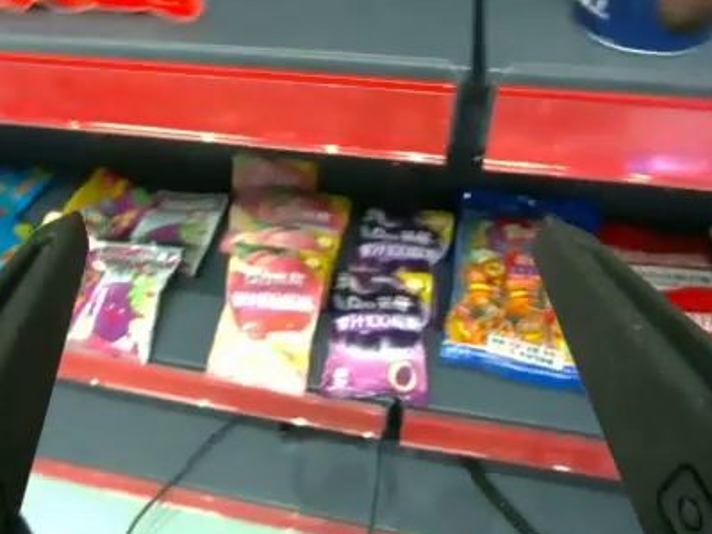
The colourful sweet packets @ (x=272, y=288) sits 66 centimetres from the camera.
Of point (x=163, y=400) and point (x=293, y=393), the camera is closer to point (x=293, y=393).
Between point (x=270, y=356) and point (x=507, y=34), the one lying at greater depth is point (x=270, y=356).
